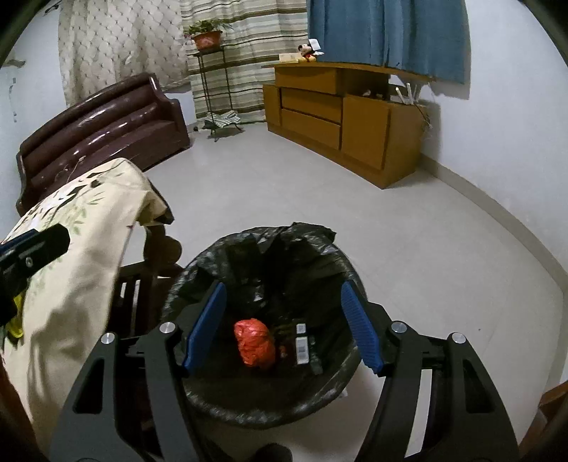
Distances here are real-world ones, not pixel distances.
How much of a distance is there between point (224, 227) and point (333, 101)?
984 mm

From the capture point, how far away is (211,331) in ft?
0.280

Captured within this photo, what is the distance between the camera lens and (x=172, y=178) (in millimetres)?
1535

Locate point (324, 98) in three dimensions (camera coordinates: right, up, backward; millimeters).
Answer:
(256, 829, -1194)

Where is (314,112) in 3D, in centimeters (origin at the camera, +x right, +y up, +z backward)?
(21.0, 80.1, -135.0)

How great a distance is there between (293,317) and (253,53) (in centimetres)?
242.5

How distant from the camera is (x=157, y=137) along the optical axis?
1637 millimetres

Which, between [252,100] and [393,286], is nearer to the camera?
[393,286]

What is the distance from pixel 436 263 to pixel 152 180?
6.582 ft

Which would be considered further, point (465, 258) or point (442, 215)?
point (442, 215)

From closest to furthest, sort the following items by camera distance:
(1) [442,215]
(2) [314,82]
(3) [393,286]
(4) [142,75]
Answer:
(3) [393,286] → (1) [442,215] → (2) [314,82] → (4) [142,75]

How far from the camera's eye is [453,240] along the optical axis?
0.864 metres

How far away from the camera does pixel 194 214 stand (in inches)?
46.18

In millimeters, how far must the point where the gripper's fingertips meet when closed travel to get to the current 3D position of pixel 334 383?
108

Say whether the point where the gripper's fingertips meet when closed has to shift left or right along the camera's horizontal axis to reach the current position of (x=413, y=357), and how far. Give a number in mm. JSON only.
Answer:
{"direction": "right", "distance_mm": 42}

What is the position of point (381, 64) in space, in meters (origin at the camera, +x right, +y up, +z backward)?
(0.712, 1.206, -1.147)

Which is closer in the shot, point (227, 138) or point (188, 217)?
point (188, 217)

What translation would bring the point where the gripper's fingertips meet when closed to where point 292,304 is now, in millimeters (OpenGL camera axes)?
(10, -68, -167)

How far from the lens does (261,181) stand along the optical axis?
52.88 inches

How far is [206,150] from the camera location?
185.7 centimetres

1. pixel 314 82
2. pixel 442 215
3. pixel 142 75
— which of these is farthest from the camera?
pixel 142 75

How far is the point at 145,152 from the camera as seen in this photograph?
1.612 m

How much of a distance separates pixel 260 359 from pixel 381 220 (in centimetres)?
94.6

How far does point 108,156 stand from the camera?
4.442 feet

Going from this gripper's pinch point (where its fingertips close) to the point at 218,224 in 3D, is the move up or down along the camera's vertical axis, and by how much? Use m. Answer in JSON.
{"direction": "up", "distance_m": 0.064}

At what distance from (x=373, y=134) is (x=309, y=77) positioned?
57.3 centimetres

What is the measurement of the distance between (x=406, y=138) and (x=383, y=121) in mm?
230
